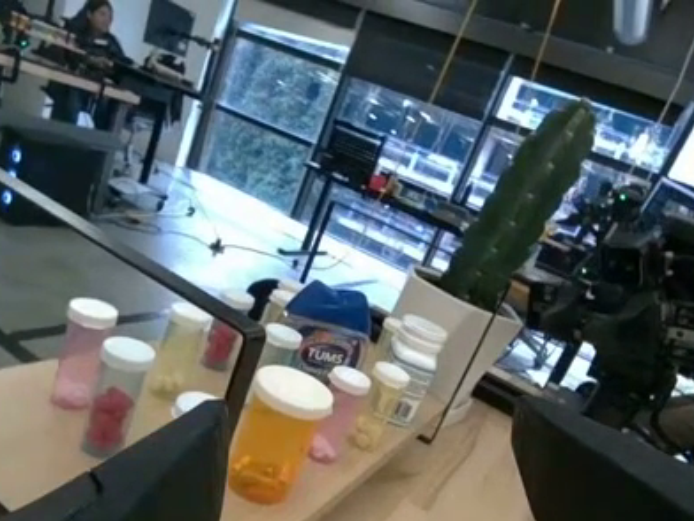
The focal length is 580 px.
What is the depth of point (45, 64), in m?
3.120
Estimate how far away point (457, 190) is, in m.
4.627
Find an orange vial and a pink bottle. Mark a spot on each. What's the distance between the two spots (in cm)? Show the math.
Orange vial: at (291, 404), depth: about 29.6 cm
Pink bottle: at (91, 316), depth: about 31.7 cm
Gap in the image plane: about 12.1 cm
Depth gap = 31.7 - 29.6 = 2.1 cm
Distance = sqrt(gap in the image plane^2 + depth gap^2) = sqrt(12.1^2 + 2.1^2) = 12.3 cm
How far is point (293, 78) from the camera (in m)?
4.861
